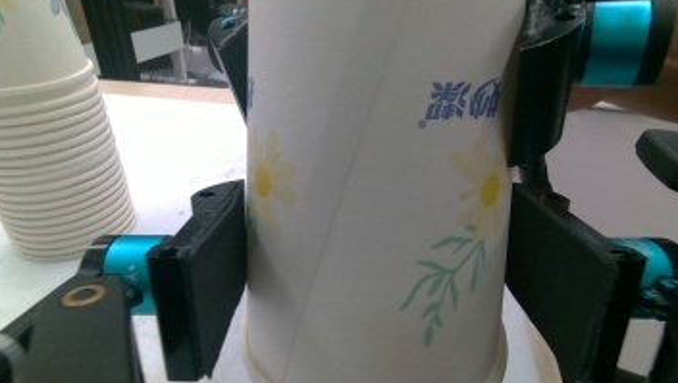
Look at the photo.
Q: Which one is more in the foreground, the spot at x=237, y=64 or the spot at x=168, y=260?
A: spot at x=168, y=260
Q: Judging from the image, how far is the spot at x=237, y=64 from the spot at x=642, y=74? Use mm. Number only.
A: 86
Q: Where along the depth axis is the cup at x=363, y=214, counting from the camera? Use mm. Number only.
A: 72
